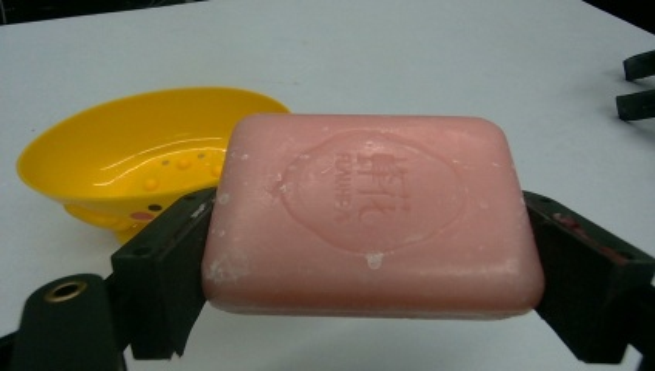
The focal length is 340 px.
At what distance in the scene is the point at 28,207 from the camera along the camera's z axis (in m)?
0.199

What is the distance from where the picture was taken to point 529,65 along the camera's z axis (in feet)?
1.139

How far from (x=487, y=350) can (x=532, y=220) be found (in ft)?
0.405

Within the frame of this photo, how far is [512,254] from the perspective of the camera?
72 millimetres

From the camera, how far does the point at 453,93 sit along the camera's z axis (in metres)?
0.304

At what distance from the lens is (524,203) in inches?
3.21

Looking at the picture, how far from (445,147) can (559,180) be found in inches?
8.57

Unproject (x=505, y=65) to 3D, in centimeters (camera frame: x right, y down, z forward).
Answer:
(18.3, -12.3, 34.2)

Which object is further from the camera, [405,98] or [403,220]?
[405,98]

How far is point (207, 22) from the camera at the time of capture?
0.348m

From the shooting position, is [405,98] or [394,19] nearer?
[405,98]

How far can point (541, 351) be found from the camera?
0.172 m

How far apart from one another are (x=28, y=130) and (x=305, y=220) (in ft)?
0.882

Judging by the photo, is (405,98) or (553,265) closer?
(553,265)

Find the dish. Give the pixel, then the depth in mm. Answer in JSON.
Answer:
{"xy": [132, 159], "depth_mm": 190}

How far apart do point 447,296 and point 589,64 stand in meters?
0.418

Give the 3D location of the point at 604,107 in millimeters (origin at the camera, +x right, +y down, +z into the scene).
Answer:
(260, -74, 312)

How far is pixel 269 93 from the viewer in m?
0.283
